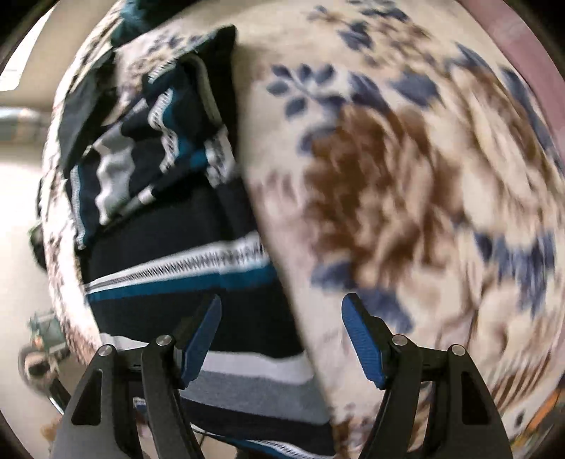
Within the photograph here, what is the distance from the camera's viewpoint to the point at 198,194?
0.224 m

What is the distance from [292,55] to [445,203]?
0.698 ft

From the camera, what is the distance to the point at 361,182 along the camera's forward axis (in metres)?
0.167

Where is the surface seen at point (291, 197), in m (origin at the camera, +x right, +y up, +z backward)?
(0.007, 0.039, -0.189)

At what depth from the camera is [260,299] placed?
202mm

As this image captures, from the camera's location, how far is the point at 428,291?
0.505 ft

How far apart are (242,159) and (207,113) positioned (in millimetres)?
72

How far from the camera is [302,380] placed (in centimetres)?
19.2

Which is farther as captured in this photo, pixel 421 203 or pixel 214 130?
pixel 214 130

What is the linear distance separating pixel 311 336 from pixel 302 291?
4.6 cm

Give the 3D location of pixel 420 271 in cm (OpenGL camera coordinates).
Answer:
(11.7, -2.6, -15.6)

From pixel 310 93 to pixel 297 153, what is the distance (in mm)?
66

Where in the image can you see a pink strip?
[522,46]

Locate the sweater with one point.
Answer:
(184, 282)

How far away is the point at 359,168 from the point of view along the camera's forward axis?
0.167 meters

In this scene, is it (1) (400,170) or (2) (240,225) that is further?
(2) (240,225)

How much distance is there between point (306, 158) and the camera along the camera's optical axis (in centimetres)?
18.1

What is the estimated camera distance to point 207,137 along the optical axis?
0.675ft
